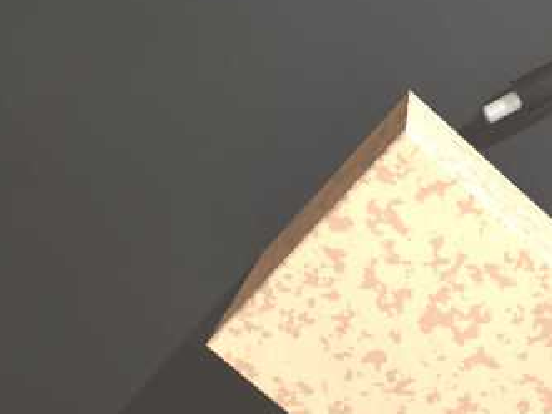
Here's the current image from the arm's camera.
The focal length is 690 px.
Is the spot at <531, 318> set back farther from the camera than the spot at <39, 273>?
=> No
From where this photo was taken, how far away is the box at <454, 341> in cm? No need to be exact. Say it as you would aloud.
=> Sixteen centimetres
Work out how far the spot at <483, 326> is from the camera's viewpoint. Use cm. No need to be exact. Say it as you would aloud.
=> Sixteen centimetres
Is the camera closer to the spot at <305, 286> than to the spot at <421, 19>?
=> Yes
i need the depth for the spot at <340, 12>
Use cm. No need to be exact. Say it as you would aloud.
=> Twenty-two centimetres
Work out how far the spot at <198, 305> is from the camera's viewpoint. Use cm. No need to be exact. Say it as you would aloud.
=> Twenty-six centimetres
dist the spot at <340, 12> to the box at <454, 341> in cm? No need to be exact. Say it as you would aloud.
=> Eleven centimetres
